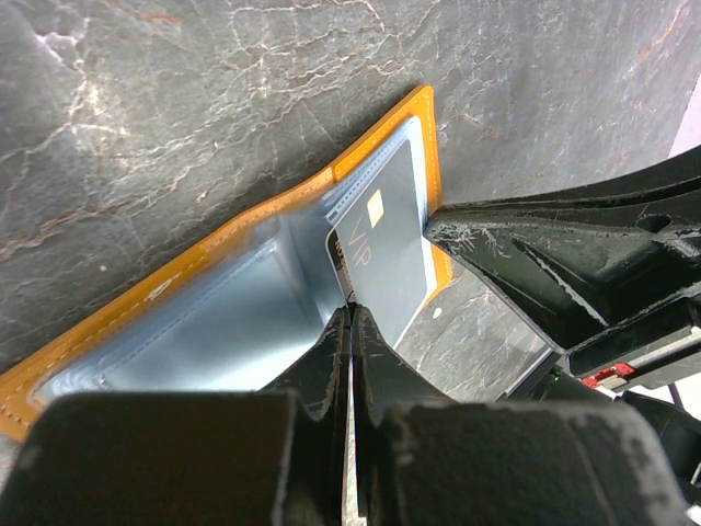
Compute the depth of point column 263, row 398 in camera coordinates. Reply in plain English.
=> Looking through the camera, point column 263, row 398 is about 1.3 in away.
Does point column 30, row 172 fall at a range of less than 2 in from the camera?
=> No
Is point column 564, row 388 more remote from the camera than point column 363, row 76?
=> Yes
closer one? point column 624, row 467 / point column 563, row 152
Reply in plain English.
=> Of point column 624, row 467 and point column 563, row 152, the lower depth value goes to point column 624, row 467.
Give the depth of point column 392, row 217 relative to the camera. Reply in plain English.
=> Relative to the camera, point column 392, row 217 sits at a depth of 6.3 in.
